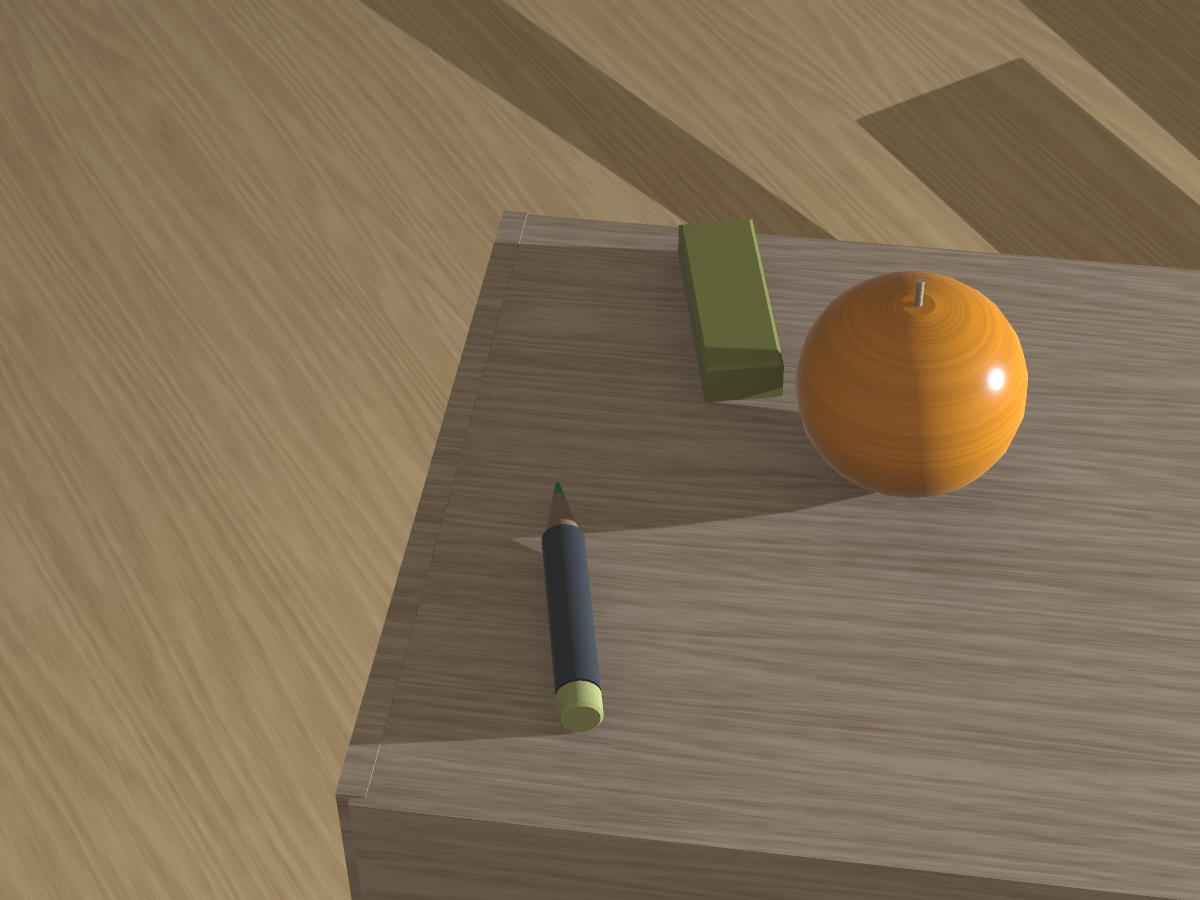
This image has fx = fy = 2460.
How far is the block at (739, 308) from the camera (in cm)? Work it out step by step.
Actual span ≈ 3.0 cm
Edges: (689, 317), (770, 303)
Span in the image = √((770 − 689)² + (317 − 303)²) = 82 px
Depth = focal length × actual span / span in the image = 2460 × 3.0 / 82 = 90.0 cm
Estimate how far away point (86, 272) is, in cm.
319.3
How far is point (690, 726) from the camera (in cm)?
76.8
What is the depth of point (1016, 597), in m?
0.804
